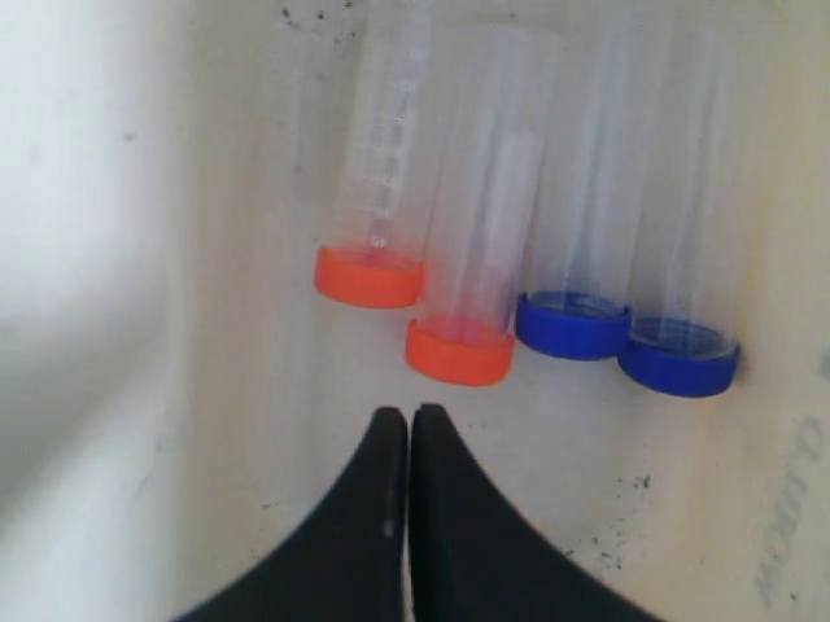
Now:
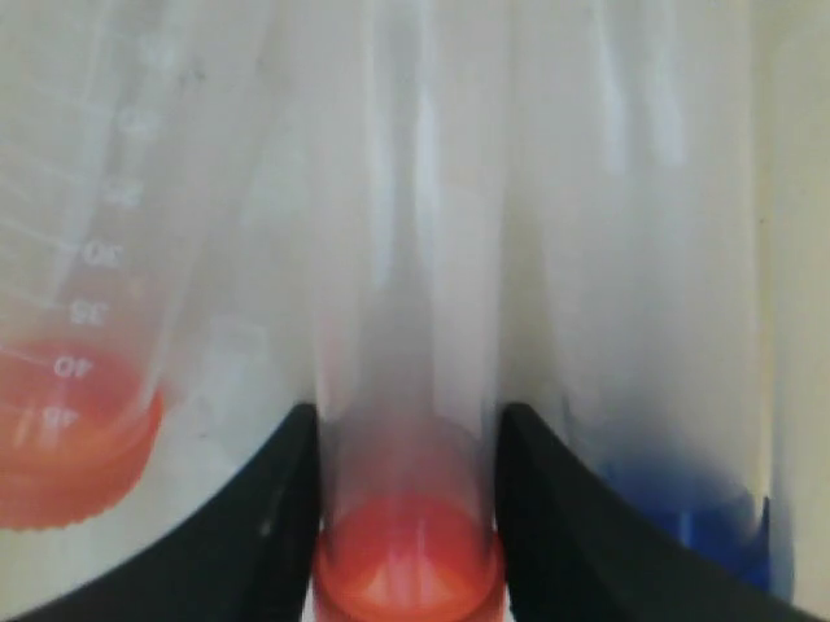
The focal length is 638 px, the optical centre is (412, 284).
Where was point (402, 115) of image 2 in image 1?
[484, 107]
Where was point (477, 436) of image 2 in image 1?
[519, 282]
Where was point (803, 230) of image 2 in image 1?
[694, 167]
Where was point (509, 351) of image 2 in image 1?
[537, 236]
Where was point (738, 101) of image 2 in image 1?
[655, 100]
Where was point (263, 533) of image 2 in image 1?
on the gripper
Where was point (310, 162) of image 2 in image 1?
[436, 131]
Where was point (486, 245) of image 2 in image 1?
[526, 175]
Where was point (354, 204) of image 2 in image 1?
[457, 153]
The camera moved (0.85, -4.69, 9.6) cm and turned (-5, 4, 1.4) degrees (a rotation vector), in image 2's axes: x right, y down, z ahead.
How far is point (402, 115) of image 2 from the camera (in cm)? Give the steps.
Same point in image 1: (484, 107)
Lens distortion: small
With the camera's turn undone = (484, 107) rotated by (5, -4, -1.4) degrees = (435, 45)
Parallax in y = 45 - 115 = -70 px
Pixels from centre = 45 - 284 = -239 px
Depth = (focal length * move down - pixels from centre * move ahead) / parallax = (638 * (-4.69) - (-239) * 9.6) / (-70) = (-2992.22 - (-2294.4)) / (-70) = -697.82 / (-70) = 10.0 cm
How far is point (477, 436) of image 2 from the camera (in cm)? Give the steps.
Same point in image 1: (519, 282)
Lens distortion: small
With the camera's turn undone = (519, 282) rotated by (5, -4, -1.4) degrees = (473, 224)
Parallax in y = 224 - 436 = -212 px
Pixels from centre = 224 - 284 = -60 px
Depth = (focal length * move down - pixels from centre * move ahead) / parallax = (638 * (-4.69) - (-60) * 9.6) / (-212) = (-2992.22 - (-576)) / (-212) = -2416.22 / (-212) = 11.4 cm
